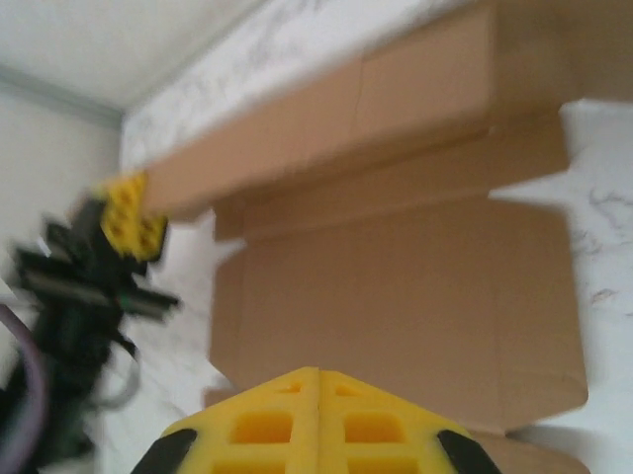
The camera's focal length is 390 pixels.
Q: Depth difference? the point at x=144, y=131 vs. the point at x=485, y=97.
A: Approximately 54.9 centimeters.
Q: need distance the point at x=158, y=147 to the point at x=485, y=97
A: Approximately 60.1 centimeters.
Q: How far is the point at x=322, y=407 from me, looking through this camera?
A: Approximately 7.1 centimeters.
